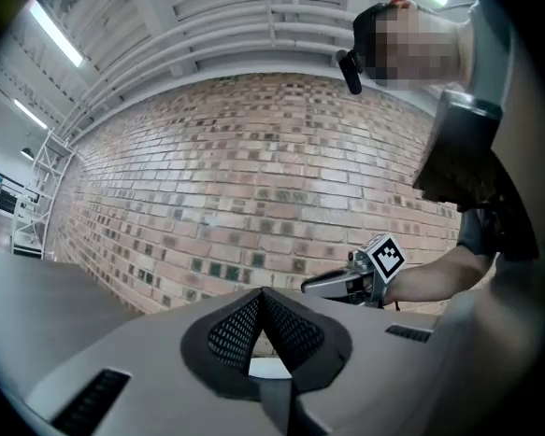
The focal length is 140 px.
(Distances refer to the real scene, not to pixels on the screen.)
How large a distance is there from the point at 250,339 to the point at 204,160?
694mm

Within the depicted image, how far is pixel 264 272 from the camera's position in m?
0.459

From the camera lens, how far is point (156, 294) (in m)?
0.436

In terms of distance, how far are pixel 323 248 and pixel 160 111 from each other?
1.480 meters

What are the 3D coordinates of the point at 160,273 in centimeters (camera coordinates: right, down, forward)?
(-45.6, 23.0, 46.0)

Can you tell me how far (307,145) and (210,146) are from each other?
463mm

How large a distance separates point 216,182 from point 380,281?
612 mm

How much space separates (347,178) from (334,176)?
0.058 meters

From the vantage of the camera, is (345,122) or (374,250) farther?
(345,122)

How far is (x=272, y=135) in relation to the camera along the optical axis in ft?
2.006

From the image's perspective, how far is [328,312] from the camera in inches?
2.50

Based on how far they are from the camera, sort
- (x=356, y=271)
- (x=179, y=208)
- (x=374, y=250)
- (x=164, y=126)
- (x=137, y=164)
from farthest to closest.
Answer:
(x=164, y=126) → (x=137, y=164) → (x=179, y=208) → (x=356, y=271) → (x=374, y=250)

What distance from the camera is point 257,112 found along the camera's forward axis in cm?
66.6

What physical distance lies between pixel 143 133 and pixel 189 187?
31.00 inches

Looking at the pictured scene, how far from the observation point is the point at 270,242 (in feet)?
1.590

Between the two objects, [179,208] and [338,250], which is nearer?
[338,250]

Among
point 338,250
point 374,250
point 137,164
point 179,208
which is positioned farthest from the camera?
point 137,164

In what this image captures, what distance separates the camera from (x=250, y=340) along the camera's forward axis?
7.9 cm

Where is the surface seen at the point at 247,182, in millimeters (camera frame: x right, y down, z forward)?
(-101, -143, 548)

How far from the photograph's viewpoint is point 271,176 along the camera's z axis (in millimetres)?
551

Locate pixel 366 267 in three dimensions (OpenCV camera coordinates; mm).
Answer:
(173, 91, 225)

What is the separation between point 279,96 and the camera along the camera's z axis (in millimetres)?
706

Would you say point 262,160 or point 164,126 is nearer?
point 262,160
